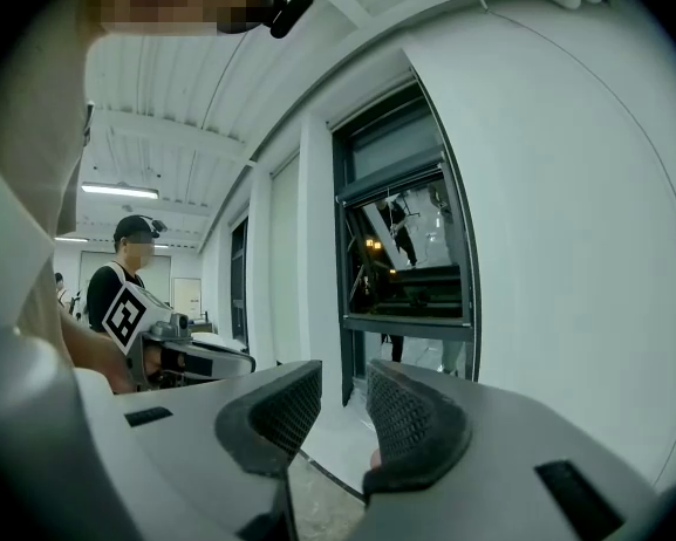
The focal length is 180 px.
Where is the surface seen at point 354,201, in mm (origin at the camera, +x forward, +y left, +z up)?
(1141, -108, 461)

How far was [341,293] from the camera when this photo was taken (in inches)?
44.61

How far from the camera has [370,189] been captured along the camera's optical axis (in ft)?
3.37

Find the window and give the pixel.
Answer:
(405, 257)

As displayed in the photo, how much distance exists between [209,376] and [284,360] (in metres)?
1.56

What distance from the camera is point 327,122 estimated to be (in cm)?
120.6

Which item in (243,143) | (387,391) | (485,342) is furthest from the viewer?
(243,143)

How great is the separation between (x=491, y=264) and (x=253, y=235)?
1.83m

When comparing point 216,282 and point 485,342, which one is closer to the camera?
point 485,342

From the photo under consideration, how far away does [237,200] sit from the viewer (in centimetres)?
247.7

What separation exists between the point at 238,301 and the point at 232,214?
152.1 cm

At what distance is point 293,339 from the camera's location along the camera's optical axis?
4.573ft

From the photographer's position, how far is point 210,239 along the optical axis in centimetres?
407.8

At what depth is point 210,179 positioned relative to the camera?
2195 mm

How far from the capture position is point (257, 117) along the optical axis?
1.34m

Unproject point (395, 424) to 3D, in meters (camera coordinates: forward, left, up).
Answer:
(0.073, -0.030, -0.082)

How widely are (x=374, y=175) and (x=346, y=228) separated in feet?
1.32

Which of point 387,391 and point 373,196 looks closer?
point 387,391
